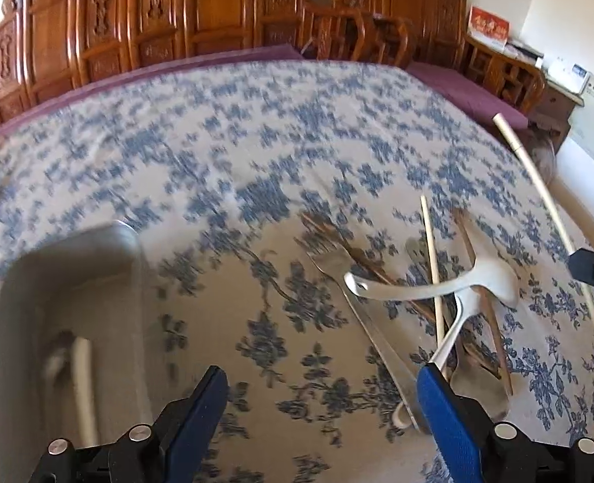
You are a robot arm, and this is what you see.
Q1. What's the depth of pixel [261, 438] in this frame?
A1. It's 15.0 centimetres away.

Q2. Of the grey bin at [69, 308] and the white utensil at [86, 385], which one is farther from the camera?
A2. My answer is the grey bin.

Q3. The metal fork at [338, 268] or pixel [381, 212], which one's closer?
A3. The metal fork at [338, 268] is in front.

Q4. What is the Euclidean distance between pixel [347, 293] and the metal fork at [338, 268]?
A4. My estimate is 2.3 centimetres.

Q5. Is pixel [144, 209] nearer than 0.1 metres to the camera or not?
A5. No

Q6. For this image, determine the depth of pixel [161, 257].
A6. The camera is 23.3 centimetres from pixel [161, 257].

